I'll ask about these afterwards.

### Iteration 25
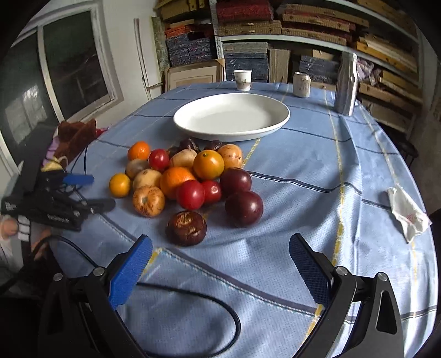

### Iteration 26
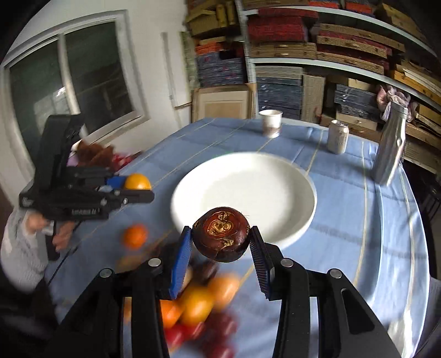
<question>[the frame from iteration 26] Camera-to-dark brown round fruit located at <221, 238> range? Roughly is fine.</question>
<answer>The dark brown round fruit located at <221, 238> sits about 11 centimetres away.</answer>
